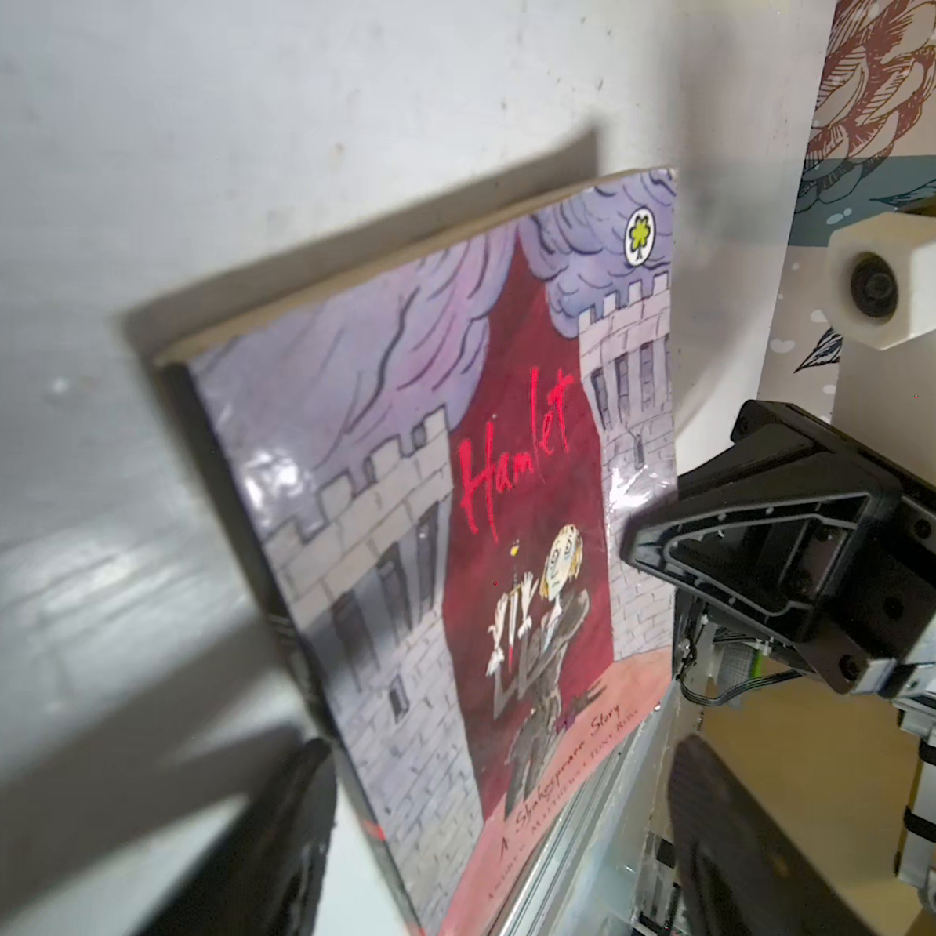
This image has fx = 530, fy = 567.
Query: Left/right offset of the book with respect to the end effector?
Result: left: 12 mm
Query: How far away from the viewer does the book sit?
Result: 98 mm
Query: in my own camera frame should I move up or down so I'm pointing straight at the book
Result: up
